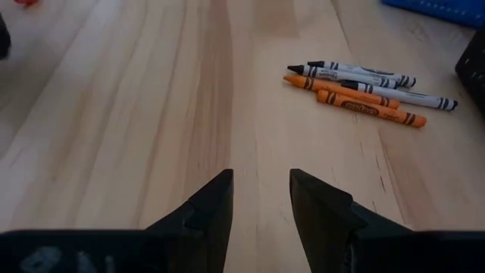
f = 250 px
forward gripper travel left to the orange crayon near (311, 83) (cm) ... 10.5
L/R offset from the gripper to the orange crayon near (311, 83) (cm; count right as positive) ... 4.3
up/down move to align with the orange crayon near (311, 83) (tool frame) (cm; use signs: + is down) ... -2.9
